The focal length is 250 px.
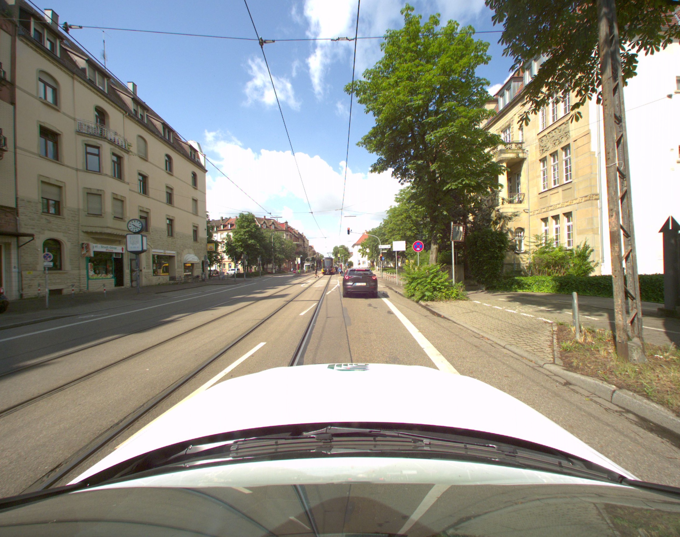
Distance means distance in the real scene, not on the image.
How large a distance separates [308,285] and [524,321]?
17.6 metres

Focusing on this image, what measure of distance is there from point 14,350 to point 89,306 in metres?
9.26

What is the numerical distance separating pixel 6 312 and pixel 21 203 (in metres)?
8.17

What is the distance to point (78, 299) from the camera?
14490 mm

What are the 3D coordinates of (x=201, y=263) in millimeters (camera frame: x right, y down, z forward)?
(-19185, -478, 34024)

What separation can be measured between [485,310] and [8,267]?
2391 centimetres

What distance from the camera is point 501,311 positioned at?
8078 millimetres

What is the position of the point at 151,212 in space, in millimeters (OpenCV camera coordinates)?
(-18926, -5247, 24919)

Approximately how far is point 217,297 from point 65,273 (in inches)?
428

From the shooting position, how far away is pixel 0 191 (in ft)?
44.6

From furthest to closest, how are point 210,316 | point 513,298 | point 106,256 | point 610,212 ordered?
point 106,256 > point 513,298 > point 210,316 > point 610,212

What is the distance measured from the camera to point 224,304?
37.1ft

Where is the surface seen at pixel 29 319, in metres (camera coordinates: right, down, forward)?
(-11.69, 1.92, 9.43)

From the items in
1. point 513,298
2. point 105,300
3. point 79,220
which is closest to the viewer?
point 513,298

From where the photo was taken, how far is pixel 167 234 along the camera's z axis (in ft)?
90.2

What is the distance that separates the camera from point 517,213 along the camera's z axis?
16.8 metres

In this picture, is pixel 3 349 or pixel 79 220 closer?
pixel 3 349

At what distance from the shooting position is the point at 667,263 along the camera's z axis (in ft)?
46.2

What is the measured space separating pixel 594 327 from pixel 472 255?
28.6ft

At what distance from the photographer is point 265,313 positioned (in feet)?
28.3

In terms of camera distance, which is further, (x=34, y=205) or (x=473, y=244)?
(x=34, y=205)

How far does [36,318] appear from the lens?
30.8 feet
